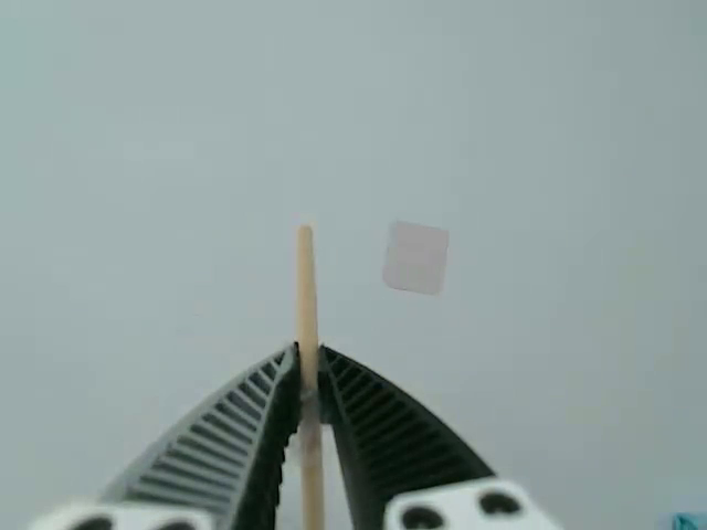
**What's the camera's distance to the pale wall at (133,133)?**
41.0 cm

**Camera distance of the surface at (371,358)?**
44.8 cm

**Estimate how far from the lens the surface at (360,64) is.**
44.6 cm

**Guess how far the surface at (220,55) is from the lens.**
42.5 cm

